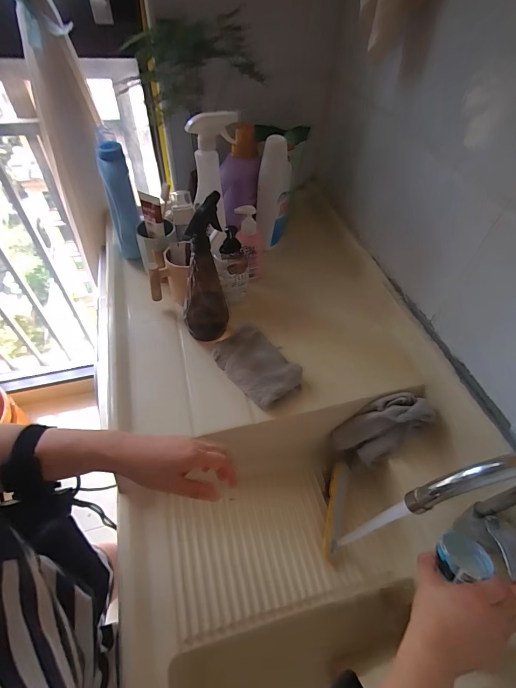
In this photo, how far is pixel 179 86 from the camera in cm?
71.6

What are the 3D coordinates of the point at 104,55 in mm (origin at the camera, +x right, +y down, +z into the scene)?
(-362, -681, 805)

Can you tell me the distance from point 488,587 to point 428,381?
1.025 ft

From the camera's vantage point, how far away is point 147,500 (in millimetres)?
512

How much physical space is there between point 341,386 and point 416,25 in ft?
2.02

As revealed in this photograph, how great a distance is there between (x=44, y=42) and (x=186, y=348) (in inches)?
24.50

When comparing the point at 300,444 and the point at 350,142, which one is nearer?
the point at 300,444

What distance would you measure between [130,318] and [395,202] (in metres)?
0.81

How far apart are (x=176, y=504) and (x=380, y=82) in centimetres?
84.1

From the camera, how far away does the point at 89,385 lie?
4.797 feet

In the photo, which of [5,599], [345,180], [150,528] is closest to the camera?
[5,599]

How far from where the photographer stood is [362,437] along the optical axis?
23.77 inches

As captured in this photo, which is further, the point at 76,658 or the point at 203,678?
the point at 203,678

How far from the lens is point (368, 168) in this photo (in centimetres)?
90.0

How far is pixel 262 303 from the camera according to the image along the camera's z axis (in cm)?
70.4

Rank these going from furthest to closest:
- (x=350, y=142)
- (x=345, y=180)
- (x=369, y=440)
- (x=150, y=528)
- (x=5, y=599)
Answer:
(x=345, y=180), (x=350, y=142), (x=369, y=440), (x=150, y=528), (x=5, y=599)

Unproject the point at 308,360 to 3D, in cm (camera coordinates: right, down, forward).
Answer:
(9.6, 3.2, 65.1)

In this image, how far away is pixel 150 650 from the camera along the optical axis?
422mm

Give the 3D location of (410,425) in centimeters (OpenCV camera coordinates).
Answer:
(27.1, 14.4, 60.5)

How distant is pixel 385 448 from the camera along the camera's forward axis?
600 mm

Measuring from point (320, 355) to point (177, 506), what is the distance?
356 mm

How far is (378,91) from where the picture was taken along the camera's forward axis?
679 mm

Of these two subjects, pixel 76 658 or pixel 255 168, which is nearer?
pixel 76 658
